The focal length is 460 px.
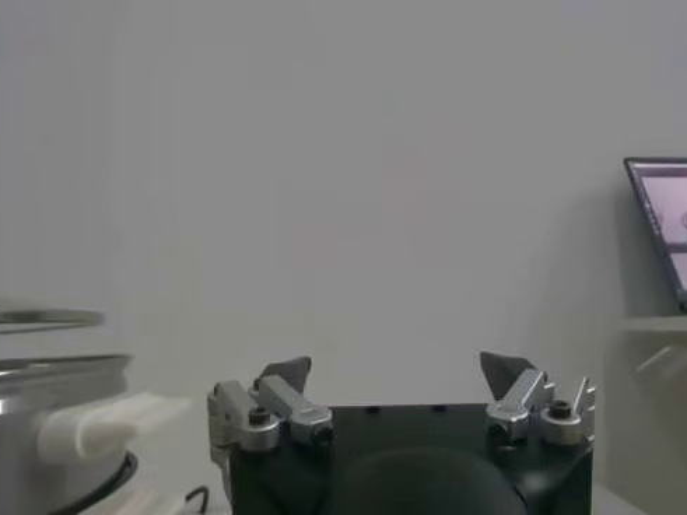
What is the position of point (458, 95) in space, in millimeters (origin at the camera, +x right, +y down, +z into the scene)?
(175, -245, 691)

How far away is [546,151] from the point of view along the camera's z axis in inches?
26.77

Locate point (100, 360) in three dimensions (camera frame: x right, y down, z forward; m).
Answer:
(-0.139, 0.059, 0.275)

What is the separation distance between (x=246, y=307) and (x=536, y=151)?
1.596ft

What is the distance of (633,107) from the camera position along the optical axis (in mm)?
693

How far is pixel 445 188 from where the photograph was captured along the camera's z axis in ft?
2.206

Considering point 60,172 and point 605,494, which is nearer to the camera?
point 605,494

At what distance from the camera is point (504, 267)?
65.5 centimetres

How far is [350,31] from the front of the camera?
2.312 feet

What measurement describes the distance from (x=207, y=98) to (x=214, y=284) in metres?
0.273

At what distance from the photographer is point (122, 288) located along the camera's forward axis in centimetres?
65.8

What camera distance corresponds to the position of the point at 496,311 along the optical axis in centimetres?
64.7

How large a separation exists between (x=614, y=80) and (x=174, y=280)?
737mm

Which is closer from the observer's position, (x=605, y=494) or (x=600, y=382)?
(x=605, y=494)

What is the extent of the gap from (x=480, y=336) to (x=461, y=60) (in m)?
0.419

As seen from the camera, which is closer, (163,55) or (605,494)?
(605,494)

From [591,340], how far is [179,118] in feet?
2.232

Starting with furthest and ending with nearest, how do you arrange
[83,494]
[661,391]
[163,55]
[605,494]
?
[163,55] → [661,391] → [605,494] → [83,494]

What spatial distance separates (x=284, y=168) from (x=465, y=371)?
389mm

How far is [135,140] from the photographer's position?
2.254 ft

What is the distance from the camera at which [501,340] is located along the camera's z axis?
2.102 feet

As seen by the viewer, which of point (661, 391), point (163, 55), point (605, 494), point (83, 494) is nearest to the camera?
point (83, 494)

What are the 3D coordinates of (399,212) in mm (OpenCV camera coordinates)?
(83, -66, 668)
